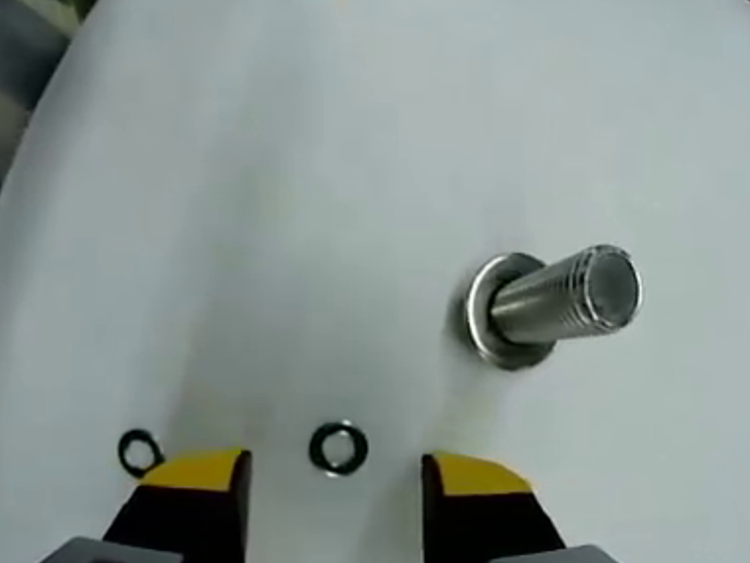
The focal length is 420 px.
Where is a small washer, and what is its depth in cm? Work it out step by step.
Position in the image: (338, 449)
Edges: (308, 448), (368, 448)
Apparent size = 368 - 308 = 60 px
True size ≈ 1.9 cm
Distance = focal length · true size / apparent size = 420 · 1.9 / 60 = 13.3 cm
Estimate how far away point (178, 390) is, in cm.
13.4
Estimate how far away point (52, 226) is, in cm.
14.9
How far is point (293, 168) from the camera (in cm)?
14.7
